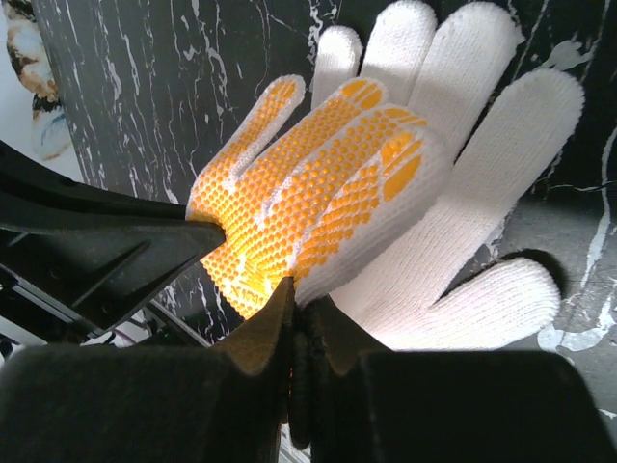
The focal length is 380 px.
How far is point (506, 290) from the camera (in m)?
0.160
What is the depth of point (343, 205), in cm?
12.3
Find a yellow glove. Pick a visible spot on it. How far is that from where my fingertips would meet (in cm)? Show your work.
Where the fingertips would meet: pixel (302, 285), depth ≈ 14.9 cm
Yellow glove: pixel (309, 207), depth ≈ 14.4 cm
Ahead = object depth − fingertip depth = 14.4 − 14.9 = -0.5 cm
Right of the fingertips ≈ 0.3 cm
Down from the fingertips ≈ -3.0 cm
Distance = √(ahead² + right² + down²) = √((-0.5)² + 0.3² + (-3.0)²) = 3.1 cm
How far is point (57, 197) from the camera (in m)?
0.179
